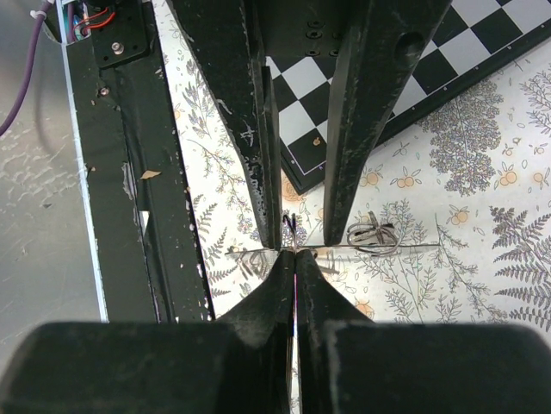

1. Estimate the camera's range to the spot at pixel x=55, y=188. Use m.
roughly 0.465 m
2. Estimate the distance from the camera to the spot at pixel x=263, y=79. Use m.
roughly 0.115 m
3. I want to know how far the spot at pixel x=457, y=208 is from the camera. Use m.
roughly 0.353 m
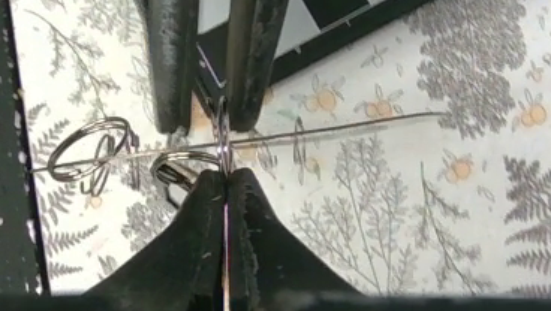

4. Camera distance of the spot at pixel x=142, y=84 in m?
roughly 0.420 m
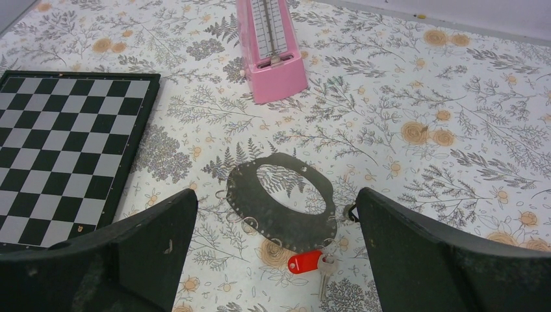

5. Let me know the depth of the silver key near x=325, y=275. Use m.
roughly 0.349 m
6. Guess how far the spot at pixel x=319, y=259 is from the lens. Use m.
roughly 0.352 m
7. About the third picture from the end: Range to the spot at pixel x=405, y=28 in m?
roughly 0.090 m
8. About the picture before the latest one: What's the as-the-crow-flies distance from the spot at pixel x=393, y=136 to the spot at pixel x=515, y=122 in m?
roughly 0.077 m
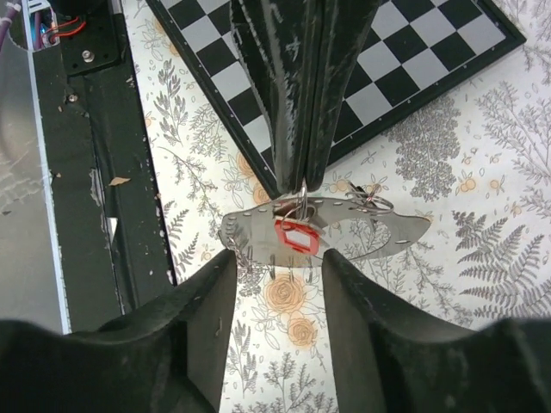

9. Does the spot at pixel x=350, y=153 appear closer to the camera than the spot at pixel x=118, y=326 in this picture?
no
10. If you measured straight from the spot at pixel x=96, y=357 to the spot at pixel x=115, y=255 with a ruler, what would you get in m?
roughly 0.397 m
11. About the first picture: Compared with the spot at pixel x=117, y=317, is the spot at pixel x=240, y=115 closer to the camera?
yes
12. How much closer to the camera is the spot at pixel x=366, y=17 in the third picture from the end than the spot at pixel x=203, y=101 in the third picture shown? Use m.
0.077 m
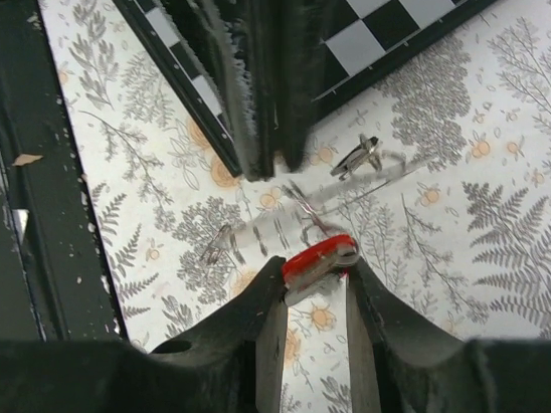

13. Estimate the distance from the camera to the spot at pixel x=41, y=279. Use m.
roughly 0.371 m
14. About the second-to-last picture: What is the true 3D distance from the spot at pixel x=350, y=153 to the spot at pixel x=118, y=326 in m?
roughly 0.356 m
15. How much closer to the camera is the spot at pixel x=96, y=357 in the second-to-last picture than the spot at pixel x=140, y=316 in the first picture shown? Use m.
0.372 m
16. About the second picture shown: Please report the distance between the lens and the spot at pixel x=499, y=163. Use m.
roughly 0.416 m
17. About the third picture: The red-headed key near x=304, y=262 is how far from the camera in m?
roughly 0.353 m
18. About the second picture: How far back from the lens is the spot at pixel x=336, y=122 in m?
roughly 0.418 m
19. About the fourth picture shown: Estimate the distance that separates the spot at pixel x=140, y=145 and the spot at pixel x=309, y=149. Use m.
roughly 0.347 m
